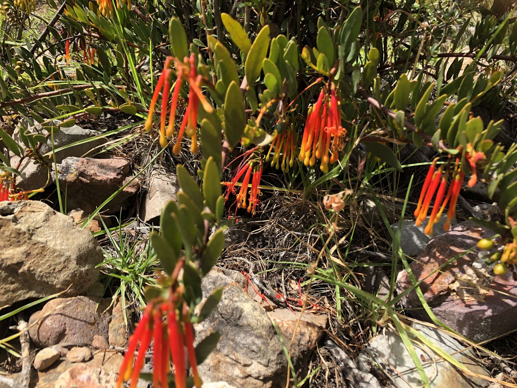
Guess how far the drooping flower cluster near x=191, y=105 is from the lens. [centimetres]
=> 25.2
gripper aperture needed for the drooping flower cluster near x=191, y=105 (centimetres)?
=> 3.5
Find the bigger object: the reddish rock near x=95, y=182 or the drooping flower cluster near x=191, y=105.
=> reddish rock
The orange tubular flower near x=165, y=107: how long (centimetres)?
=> 4.6
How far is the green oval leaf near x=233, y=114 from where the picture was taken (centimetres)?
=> 28.0
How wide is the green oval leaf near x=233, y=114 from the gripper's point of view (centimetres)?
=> 1.4
